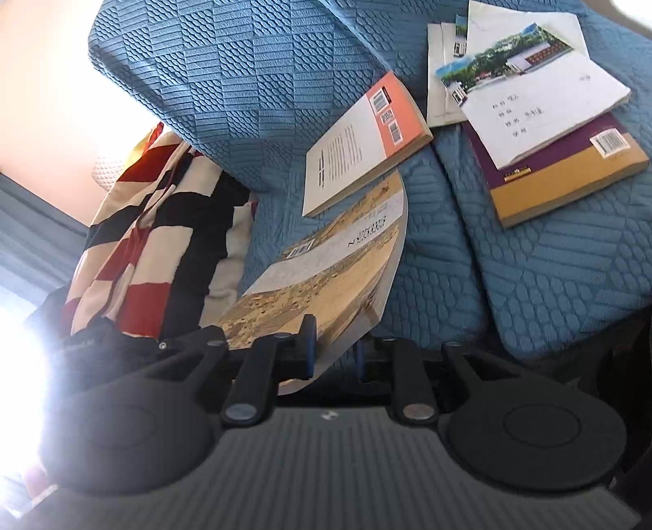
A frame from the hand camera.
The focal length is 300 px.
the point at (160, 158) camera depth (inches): 24.6
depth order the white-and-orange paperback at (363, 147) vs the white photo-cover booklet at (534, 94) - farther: white-and-orange paperback
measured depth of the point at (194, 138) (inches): 19.6
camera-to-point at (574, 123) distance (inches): 7.0
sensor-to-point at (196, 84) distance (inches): 16.4
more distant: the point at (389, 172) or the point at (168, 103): point at (168, 103)
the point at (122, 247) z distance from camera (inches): 20.1
